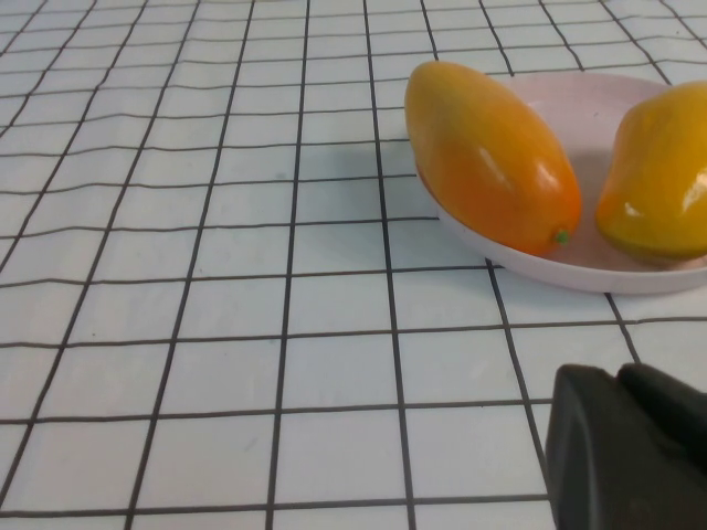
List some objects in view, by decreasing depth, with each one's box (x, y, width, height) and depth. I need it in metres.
- pink plate: [430, 72, 277, 222], 0.397 m
- orange yellow mango: [404, 62, 177, 193], 0.287 m
- orange yellow mango: [595, 81, 112, 180], 0.272 m

